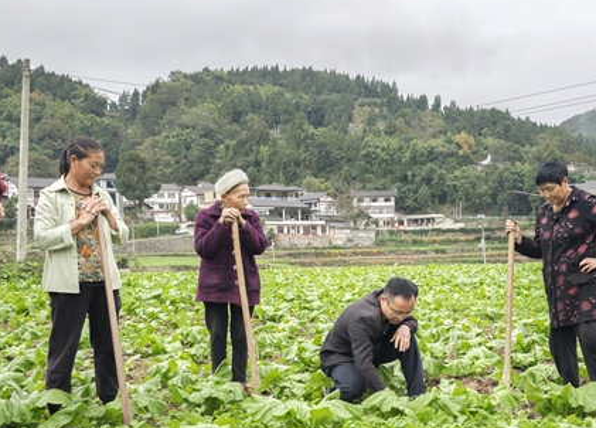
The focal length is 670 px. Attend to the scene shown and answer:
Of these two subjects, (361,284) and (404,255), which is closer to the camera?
(361,284)

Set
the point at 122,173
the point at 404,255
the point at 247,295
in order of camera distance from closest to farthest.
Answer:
the point at 247,295 < the point at 404,255 < the point at 122,173

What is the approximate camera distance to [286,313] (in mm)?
10002

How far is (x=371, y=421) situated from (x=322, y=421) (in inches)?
14.2

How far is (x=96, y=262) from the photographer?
5164mm

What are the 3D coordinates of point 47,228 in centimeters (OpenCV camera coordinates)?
(-174, 12, 496)

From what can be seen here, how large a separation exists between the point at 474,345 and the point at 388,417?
8.36 feet

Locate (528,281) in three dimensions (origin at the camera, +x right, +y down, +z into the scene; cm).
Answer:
(491, 143, 1380)

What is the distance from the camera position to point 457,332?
7678mm

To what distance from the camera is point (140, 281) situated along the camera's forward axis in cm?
1550

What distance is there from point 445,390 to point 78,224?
2973mm

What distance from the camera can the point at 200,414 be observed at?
5029 millimetres

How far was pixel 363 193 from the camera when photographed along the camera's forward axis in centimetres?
7564

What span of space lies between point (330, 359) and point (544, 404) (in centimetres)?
175

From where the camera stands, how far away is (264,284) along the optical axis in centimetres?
1512

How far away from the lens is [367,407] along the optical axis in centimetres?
481

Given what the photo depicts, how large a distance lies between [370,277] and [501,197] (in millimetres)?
57146

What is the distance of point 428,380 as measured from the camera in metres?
6.07

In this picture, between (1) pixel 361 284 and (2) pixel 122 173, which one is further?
(2) pixel 122 173

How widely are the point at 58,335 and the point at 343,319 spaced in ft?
7.01

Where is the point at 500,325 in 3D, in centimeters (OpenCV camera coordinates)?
(274, 150, 877)

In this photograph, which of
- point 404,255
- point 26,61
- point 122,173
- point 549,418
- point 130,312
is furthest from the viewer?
point 122,173

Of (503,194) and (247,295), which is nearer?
(247,295)
